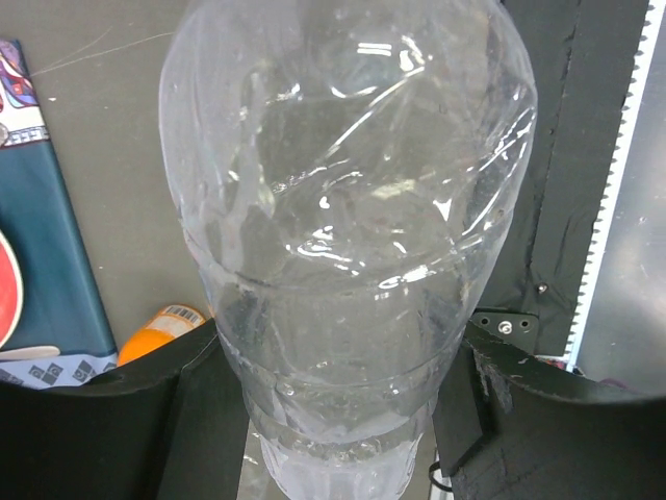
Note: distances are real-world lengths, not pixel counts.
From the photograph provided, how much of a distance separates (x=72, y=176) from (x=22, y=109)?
2.76 inches

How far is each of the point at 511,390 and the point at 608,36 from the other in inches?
14.88

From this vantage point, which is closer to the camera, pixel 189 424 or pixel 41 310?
pixel 189 424

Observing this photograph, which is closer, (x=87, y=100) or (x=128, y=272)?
(x=87, y=100)

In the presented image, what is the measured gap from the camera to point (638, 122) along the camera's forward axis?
349mm

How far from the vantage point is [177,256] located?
420 millimetres

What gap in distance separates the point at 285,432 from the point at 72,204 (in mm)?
411

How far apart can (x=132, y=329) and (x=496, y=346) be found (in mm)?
448

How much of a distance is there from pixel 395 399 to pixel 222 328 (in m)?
0.048

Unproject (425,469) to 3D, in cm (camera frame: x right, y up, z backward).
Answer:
(10.4, -26.1, -48.3)

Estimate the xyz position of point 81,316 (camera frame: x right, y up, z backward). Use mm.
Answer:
(-280, -72, -440)

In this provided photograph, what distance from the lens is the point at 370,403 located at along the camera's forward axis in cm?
9.6

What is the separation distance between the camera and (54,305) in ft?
1.445

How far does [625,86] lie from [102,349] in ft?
1.873

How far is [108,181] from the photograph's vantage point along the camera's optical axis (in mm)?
401

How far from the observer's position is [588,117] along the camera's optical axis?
349mm

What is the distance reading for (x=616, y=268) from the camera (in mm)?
389

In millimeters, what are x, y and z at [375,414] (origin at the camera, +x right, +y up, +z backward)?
(9, -40, -99)

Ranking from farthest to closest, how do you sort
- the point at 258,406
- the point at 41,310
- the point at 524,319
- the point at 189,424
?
the point at 41,310 > the point at 524,319 > the point at 258,406 > the point at 189,424

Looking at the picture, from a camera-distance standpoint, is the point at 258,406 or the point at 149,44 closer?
the point at 258,406

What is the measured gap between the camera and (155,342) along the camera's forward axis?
0.367 meters

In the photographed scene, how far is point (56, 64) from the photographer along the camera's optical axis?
370mm

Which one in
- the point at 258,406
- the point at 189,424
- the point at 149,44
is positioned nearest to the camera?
the point at 189,424
